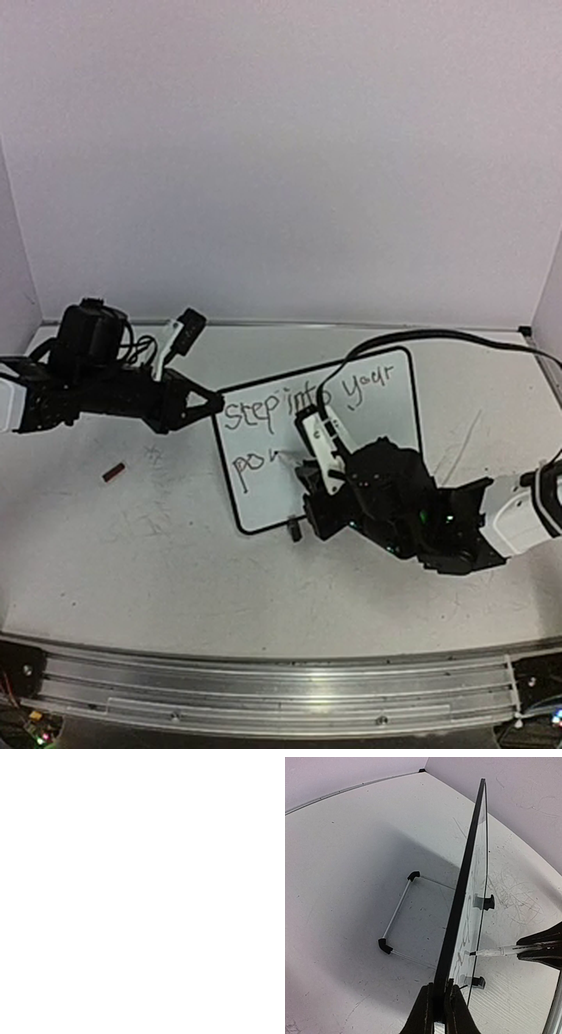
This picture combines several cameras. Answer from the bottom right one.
Q1. can u tell if the whiteboard near (465, 872) is left or right of gripper
A1. right

Q2. How far ahead of your fingertips is the whiteboard near (465, 872), counting only the way the gripper faces? Report lengths in inches. Just the number.
A2. 2.0

Q3. Before grasping, in my camera's picture, do I need to go up or down to point straight at the whiteboard near (465, 872)?
A3. up

